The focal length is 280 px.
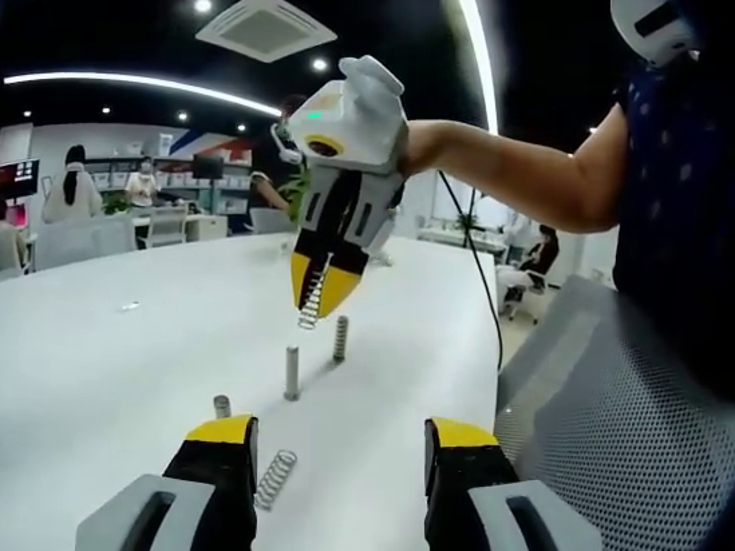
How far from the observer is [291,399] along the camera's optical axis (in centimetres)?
25.4

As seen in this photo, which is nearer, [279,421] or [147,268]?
[279,421]

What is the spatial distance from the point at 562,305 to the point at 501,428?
0.549 ft

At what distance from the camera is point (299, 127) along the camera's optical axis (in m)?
0.167

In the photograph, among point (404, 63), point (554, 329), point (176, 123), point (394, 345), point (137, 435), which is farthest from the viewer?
point (176, 123)

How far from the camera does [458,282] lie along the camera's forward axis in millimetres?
843

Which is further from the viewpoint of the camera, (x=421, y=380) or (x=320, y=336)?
(x=320, y=336)

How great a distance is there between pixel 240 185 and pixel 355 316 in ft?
16.237

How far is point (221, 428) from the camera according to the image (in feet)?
0.268

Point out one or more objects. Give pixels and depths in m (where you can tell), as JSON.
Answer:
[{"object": "mesh chair", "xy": [595, 400]}, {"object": "loose spring", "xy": [276, 476], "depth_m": 0.161}]

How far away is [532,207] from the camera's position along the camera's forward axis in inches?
11.20

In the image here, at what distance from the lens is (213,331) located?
0.365 meters

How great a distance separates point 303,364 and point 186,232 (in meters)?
3.205

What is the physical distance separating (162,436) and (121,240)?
1120mm

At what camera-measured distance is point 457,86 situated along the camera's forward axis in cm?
297.1

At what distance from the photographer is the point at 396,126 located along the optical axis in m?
0.179

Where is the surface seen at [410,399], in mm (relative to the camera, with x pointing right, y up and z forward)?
(48, -133, 282)

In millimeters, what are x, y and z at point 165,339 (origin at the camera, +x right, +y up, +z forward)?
(-282, -87, 315)
